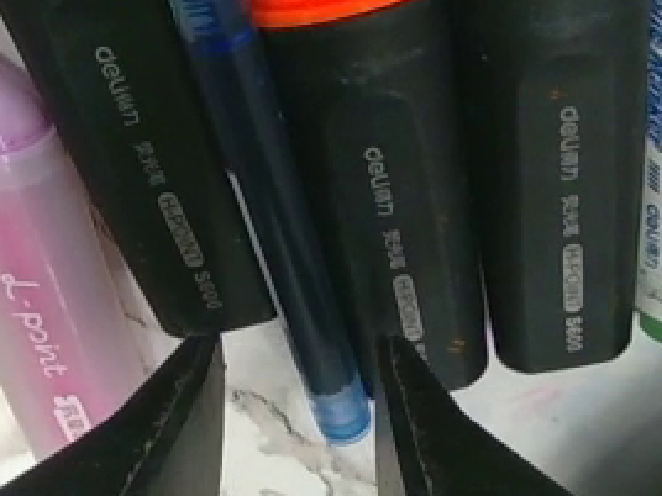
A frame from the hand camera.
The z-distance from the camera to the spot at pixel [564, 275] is 152 mm.
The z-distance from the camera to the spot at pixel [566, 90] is 132 mm.
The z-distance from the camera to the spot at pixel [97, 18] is 122 mm.
